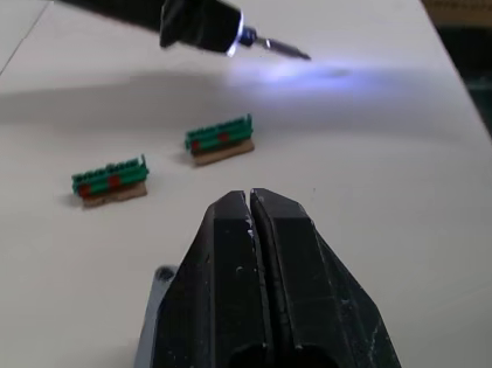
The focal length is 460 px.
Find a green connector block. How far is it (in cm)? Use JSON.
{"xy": [215, 137], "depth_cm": 31.7}
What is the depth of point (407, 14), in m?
0.46
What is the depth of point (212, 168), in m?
0.32
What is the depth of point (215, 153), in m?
0.32
